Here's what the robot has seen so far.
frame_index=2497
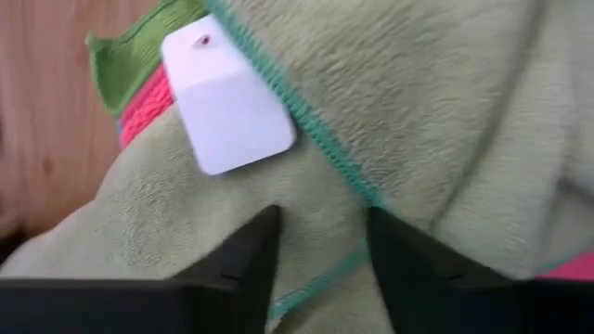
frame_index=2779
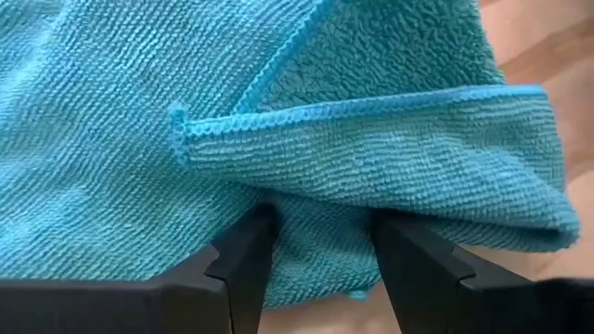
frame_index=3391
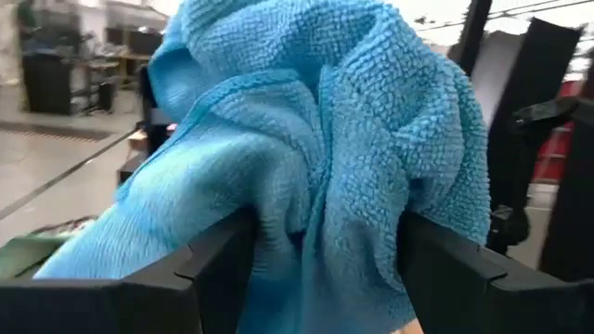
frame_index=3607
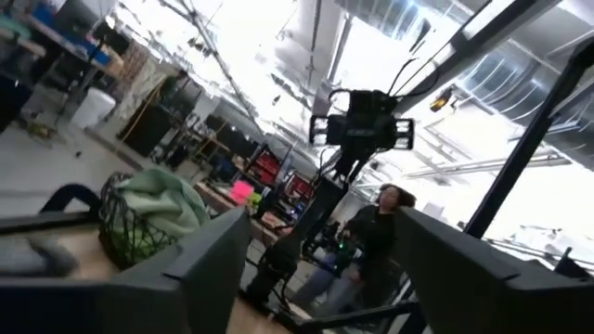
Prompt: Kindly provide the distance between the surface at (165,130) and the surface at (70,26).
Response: About 208.4cm, straight-line.

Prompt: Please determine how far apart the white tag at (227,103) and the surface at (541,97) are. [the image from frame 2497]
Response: Straight line: 10.9cm.

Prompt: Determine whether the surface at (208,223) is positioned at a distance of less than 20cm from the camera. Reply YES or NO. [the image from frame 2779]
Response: YES

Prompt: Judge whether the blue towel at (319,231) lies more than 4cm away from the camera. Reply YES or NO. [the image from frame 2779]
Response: YES

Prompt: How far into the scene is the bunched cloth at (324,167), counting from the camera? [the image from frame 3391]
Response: Maybe 9.3cm.

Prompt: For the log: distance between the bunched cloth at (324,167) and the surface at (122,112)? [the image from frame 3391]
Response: Estimated: 616.4cm.

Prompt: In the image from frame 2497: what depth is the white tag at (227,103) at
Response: The camera is 10.3cm from the white tag at (227,103).

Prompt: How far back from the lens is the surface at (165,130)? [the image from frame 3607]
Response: Its depth is about 532.1cm.

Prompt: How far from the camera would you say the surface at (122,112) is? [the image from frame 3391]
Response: The depth is 529.7cm.

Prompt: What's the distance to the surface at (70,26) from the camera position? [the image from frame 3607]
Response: Depth: 352.9cm.

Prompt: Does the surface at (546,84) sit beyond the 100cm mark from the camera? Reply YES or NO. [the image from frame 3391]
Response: YES

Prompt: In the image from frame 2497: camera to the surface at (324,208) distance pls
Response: The camera is 11.2cm from the surface at (324,208).

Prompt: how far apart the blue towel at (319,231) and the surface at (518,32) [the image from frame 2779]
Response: ~12.1cm

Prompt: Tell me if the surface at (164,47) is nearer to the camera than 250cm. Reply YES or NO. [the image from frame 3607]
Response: NO

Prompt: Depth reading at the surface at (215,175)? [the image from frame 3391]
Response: The surface at (215,175) sits about 8.8cm away.

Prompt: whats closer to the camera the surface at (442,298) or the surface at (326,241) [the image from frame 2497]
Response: That would be the surface at (442,298).

